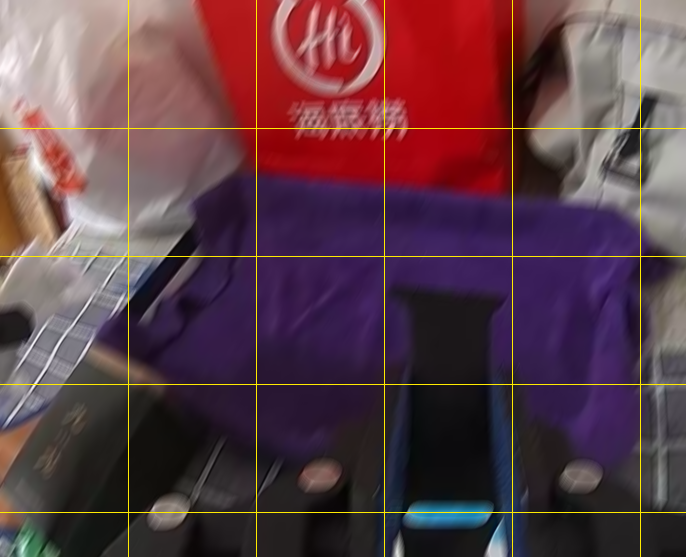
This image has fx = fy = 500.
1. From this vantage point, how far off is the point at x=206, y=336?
I'd say 14.0 in.
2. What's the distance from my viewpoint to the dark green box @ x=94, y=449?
Somewhere near 9.3 in.
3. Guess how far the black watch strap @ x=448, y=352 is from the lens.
I'd say 5.2 in.
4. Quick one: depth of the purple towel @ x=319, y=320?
It's roughly 13.4 in from the lens.
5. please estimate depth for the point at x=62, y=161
I'd estimate 15.6 in.
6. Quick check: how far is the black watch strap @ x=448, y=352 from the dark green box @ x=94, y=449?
roughly 8.3 in
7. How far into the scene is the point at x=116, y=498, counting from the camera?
Around 9.3 in.
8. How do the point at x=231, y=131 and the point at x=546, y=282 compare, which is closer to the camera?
The point at x=546, y=282, I think.
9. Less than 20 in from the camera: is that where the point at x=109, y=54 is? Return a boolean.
True
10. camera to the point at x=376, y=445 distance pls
It's 3.4 in away.
